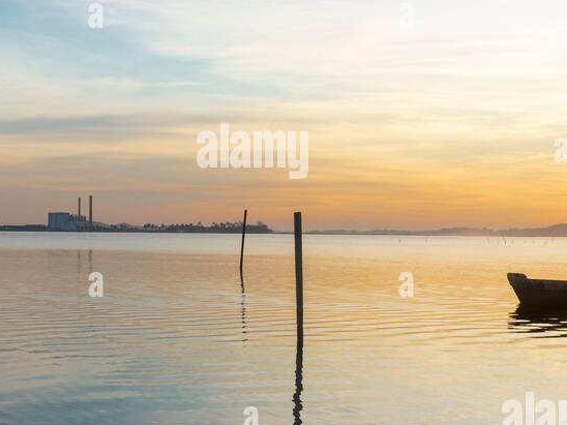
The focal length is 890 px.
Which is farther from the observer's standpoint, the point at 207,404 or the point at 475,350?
the point at 475,350

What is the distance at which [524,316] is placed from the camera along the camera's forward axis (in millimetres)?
40509

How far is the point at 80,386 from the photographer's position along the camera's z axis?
814 inches

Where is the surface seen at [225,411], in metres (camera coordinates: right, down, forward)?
(-1.22, 4.11, 18.40)

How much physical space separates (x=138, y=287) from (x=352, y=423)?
37.4 meters

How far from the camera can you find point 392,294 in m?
52.5

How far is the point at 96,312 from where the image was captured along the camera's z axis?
37651 millimetres

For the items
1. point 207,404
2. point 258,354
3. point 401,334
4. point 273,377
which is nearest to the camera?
point 207,404

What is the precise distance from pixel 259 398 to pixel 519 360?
1038cm

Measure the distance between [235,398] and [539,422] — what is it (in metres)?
6.46

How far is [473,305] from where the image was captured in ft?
151

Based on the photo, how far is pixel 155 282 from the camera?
59059mm

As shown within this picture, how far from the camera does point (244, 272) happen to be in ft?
249

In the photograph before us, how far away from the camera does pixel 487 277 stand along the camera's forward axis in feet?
240

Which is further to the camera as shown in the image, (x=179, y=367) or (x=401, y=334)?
(x=401, y=334)

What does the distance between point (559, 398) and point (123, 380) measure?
33.8ft

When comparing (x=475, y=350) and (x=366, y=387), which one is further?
(x=475, y=350)

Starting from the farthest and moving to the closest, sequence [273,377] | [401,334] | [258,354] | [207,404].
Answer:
1. [401,334]
2. [258,354]
3. [273,377]
4. [207,404]

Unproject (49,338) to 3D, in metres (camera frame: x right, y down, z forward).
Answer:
(-7.67, 4.13, 28.89)

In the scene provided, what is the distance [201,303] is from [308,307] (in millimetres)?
5315

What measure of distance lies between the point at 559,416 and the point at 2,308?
26.9m

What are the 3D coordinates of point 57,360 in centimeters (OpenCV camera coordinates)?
(-625, 409, 2442)

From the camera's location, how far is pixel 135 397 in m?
19.5
